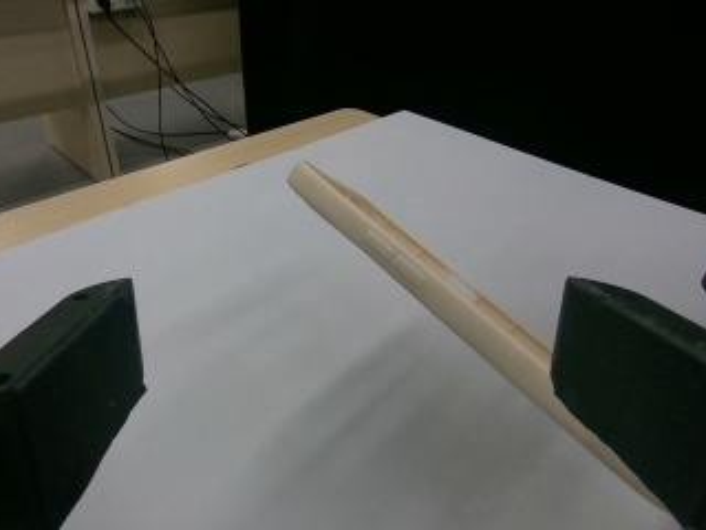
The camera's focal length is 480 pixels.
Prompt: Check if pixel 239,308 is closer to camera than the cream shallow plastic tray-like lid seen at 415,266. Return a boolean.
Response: False

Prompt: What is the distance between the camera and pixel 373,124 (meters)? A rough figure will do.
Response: 0.60 m.

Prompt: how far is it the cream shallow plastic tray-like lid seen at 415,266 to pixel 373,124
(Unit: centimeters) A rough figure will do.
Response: 46 cm

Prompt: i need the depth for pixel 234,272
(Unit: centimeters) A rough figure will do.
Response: Roughly 35 cm from the viewpoint.

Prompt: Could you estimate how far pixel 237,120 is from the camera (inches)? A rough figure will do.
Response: 79 in from the camera.

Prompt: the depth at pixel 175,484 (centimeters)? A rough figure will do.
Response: I'd say 22 cm.

